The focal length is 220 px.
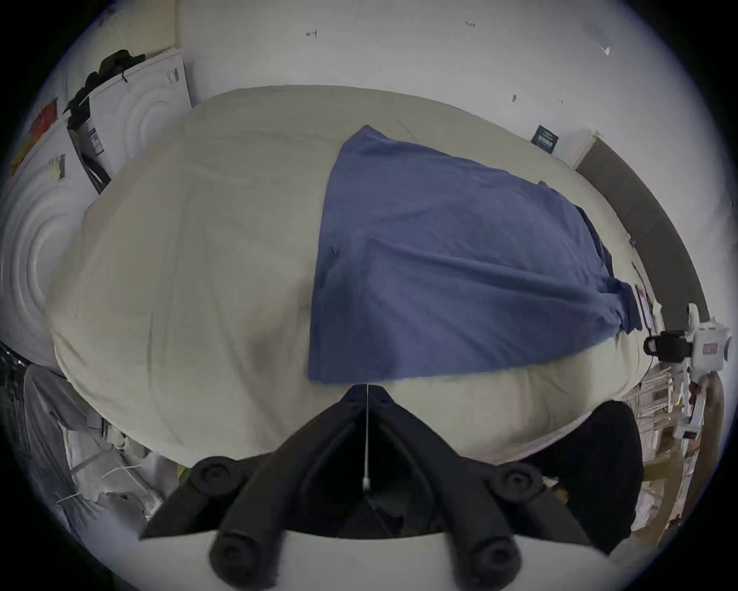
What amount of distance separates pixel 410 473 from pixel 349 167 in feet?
1.096

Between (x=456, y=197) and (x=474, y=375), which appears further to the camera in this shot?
(x=456, y=197)

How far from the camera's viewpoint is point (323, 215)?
0.235m

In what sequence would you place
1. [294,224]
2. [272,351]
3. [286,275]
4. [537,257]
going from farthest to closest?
[537,257], [294,224], [286,275], [272,351]

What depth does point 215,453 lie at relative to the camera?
11.8 cm

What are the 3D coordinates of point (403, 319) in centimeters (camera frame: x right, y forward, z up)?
(3.0, 19.4, -2.0)

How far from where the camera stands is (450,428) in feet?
0.525

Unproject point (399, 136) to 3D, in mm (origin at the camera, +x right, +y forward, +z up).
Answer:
(62, 372, 333)

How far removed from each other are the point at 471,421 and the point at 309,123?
0.562 meters

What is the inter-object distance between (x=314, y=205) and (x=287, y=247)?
0.224 feet

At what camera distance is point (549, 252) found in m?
0.270

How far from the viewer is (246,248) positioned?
0.204 meters

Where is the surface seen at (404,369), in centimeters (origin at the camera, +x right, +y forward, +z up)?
(2.9, 17.7, -6.2)

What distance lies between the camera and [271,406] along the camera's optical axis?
148 mm

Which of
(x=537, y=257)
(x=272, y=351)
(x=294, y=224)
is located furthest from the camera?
(x=537, y=257)

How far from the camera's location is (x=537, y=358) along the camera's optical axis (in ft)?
0.656

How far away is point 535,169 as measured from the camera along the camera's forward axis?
0.482 meters

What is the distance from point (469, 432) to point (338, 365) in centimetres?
13.5

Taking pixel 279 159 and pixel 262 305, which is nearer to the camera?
pixel 262 305

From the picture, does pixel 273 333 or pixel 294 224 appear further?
pixel 294 224

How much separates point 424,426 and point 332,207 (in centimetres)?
23.8

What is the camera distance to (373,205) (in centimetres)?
24.7

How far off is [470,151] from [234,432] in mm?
636
